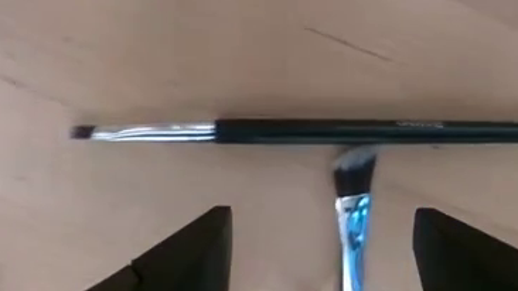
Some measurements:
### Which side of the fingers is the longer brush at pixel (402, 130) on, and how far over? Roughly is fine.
Should be 2 cm to the right.

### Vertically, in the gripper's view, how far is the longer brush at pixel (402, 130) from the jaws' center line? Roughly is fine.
2 cm up relative to the gripper axis.

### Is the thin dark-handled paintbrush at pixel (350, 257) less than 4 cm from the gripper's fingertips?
yes

